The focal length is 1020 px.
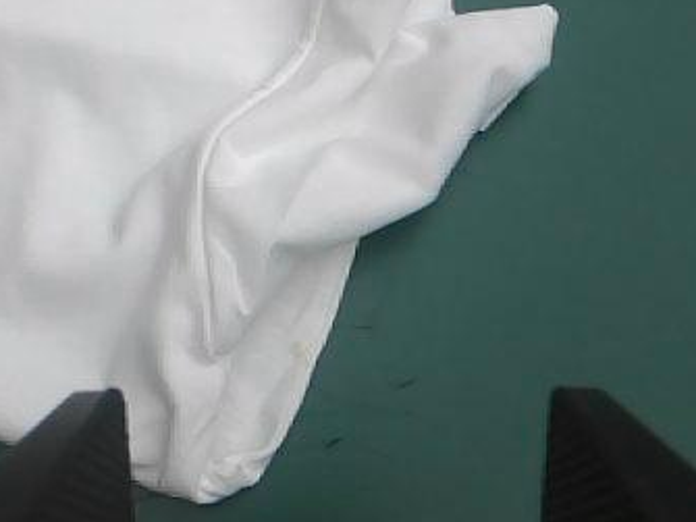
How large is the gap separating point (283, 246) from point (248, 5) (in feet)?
0.344

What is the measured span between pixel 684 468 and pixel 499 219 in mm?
286

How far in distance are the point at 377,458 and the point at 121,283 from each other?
108 mm

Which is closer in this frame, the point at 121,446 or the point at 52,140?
the point at 121,446

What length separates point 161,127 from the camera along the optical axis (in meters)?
0.372

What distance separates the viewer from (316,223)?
1.122ft

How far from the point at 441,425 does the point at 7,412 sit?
14.9 cm

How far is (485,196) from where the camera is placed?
1.262 ft

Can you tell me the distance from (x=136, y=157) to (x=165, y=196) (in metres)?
0.024

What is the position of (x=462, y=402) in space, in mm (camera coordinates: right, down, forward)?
(40, 50, 367)

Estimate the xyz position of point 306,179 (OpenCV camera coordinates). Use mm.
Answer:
(-14, -27, 345)

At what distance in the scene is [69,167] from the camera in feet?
1.210

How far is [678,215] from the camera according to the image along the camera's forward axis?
388 mm

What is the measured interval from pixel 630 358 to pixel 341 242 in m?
0.111

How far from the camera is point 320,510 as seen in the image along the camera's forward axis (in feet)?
1.168

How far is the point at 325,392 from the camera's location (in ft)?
1.198

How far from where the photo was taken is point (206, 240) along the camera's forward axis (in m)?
0.338

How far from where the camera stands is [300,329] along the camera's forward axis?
36.5 centimetres

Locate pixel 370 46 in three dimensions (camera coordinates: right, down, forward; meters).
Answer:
(0.008, -0.078, 0.368)

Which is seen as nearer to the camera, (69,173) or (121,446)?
(121,446)
